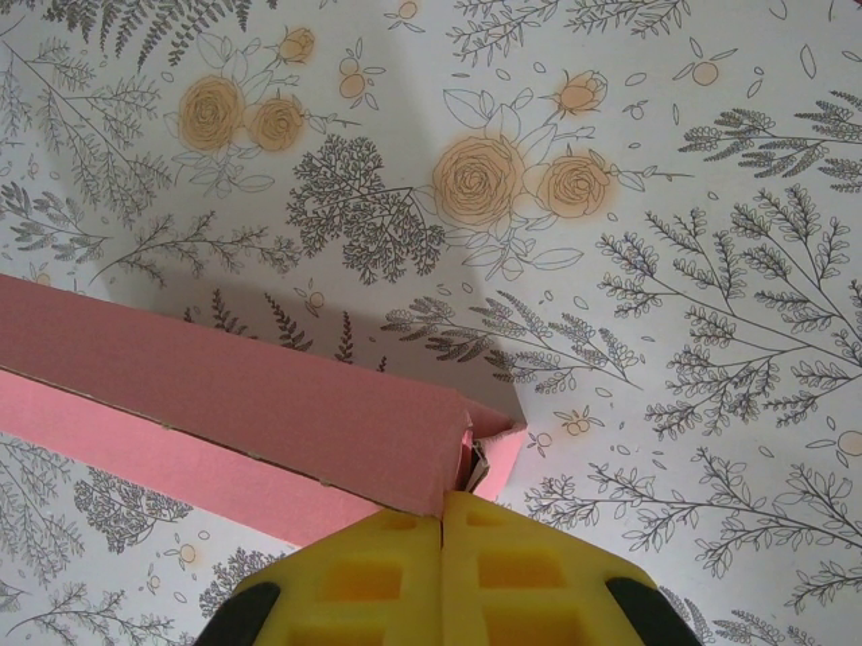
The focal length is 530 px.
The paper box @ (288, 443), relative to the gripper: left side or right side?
Looks like left.
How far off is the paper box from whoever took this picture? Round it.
I'd say 4 in.
